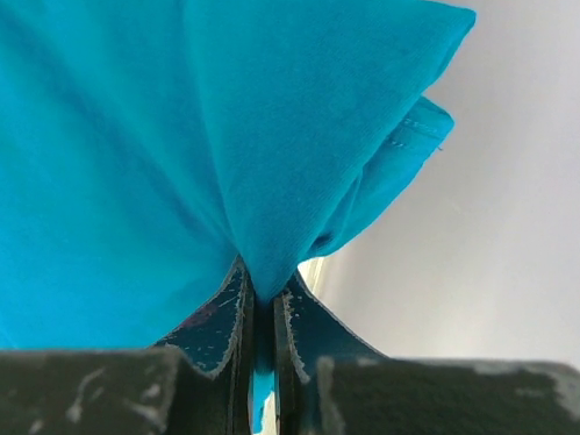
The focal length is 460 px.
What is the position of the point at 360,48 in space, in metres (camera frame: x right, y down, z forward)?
(0.020, -0.047, 0.125)

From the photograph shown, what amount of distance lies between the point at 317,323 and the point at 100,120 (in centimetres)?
13.2

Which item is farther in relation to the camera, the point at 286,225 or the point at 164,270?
the point at 164,270

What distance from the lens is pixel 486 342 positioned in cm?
32.7

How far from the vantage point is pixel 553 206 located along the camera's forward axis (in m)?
0.293

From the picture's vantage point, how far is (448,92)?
1.191ft

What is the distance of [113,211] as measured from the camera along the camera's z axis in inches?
7.25

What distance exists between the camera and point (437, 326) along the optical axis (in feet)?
1.186

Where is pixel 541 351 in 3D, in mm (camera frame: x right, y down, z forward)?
(160, 86, 296)

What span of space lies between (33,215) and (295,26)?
137 millimetres

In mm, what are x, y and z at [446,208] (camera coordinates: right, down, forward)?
(123, -7, 359)

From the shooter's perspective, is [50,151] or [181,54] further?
[50,151]

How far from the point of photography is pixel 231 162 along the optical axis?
13.5cm

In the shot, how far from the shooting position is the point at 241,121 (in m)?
0.135

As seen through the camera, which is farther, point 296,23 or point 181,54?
point 181,54

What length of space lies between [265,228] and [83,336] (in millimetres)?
130

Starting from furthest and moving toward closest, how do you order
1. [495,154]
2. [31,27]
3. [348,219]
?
[495,154] → [31,27] → [348,219]

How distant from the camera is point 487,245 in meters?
0.330

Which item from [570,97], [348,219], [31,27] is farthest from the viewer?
[570,97]

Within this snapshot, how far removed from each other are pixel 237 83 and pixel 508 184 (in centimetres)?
24.8

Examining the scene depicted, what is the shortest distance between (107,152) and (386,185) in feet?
0.358

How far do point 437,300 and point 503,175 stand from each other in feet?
0.358

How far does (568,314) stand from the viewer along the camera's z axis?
0.929 feet
